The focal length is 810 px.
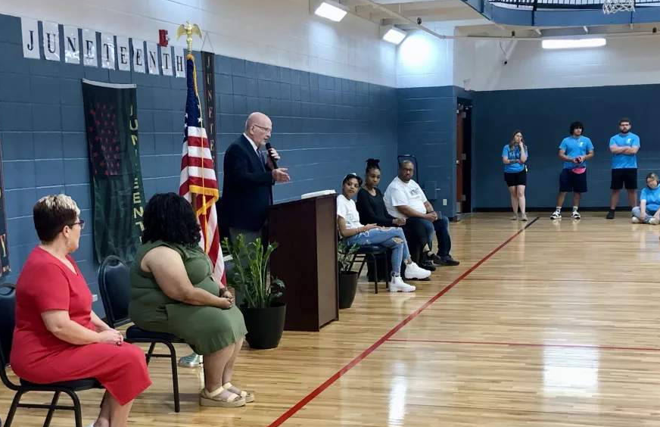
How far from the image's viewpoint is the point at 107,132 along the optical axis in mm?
6115

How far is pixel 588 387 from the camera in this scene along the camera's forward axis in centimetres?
435

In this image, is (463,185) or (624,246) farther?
(463,185)

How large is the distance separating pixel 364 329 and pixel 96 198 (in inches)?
86.8

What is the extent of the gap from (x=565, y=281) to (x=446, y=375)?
352 cm

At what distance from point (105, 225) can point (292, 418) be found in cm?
277

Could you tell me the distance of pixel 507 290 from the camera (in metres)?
7.37

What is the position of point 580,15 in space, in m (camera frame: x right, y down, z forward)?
(4.10, -3.24, 13.22)

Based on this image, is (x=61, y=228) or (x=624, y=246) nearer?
(x=61, y=228)

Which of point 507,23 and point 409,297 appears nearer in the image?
point 409,297

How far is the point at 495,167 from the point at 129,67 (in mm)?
9820

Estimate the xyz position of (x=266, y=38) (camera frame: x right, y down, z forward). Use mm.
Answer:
(-685, -1870, 8678)

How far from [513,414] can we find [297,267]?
2.23m

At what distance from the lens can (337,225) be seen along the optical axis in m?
7.10

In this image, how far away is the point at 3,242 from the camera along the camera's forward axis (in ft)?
17.0

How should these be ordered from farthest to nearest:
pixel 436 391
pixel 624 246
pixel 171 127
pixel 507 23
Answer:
1. pixel 507 23
2. pixel 624 246
3. pixel 171 127
4. pixel 436 391

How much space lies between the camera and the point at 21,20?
532 cm

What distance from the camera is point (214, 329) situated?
4005mm

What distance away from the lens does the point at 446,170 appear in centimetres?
1332

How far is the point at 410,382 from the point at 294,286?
154 centimetres

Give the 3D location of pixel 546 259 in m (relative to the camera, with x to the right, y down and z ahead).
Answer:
(2.47, 0.52, 9.22)

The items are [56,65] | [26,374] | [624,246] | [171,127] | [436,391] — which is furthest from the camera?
[624,246]

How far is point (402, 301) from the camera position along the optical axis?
272 inches
